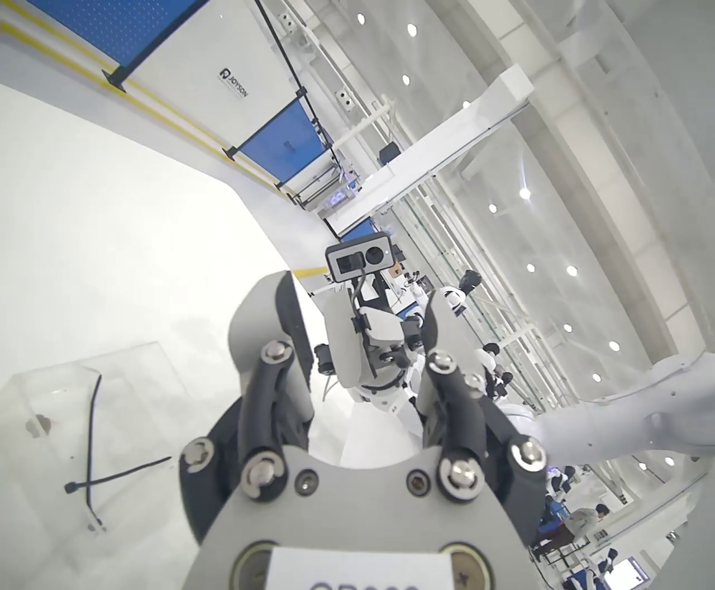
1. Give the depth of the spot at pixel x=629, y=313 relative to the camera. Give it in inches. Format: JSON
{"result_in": 161.0}
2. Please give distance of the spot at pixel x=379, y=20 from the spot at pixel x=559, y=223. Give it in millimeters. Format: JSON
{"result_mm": 4717}
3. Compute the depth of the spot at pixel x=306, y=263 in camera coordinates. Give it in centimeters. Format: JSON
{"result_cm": 327.4}
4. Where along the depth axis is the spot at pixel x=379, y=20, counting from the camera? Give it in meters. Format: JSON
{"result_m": 4.428}
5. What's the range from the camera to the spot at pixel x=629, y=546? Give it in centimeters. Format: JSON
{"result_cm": 344.4}
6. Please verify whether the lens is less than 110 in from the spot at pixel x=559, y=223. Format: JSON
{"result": false}
